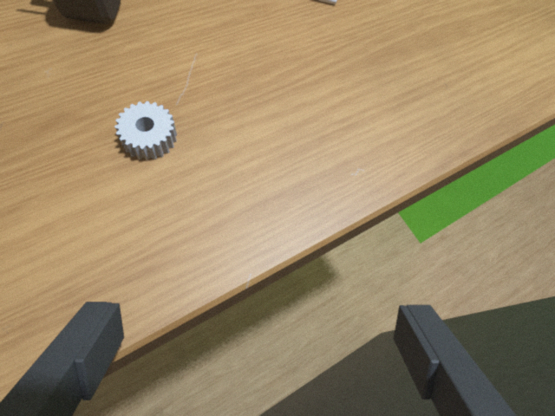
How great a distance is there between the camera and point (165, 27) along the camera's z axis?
7.49 inches

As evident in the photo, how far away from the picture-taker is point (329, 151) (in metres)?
0.172

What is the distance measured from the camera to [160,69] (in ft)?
0.587

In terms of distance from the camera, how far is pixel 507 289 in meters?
1.183

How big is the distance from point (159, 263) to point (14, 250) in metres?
0.054

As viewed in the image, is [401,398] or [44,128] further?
[401,398]

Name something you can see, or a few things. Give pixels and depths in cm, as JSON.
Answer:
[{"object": "gear", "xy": [144, 122], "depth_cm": 15.9}]

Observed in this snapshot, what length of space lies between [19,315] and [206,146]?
0.096 meters

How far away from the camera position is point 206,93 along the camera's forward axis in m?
0.177

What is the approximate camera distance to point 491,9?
0.747 ft

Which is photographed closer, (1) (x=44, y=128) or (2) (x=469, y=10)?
(1) (x=44, y=128)

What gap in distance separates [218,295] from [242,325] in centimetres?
95.4

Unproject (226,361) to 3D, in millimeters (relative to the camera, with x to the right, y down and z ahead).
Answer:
(-139, 421, 999)

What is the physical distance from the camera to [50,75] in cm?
17.0

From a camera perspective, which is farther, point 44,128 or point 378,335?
point 378,335

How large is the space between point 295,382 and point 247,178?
97.3cm

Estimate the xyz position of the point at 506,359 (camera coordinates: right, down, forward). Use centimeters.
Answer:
(25.1, 16.6, 39.9)

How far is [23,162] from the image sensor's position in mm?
152
